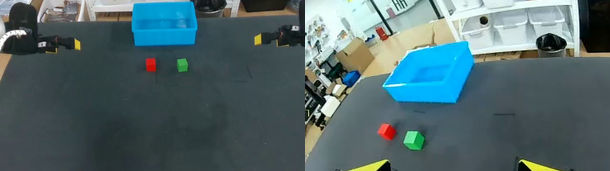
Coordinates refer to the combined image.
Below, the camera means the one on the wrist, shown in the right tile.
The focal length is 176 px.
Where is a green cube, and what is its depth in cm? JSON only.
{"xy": [414, 140], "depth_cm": 34.8}
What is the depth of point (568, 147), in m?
0.242
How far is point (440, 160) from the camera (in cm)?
32.3
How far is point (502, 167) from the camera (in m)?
0.268
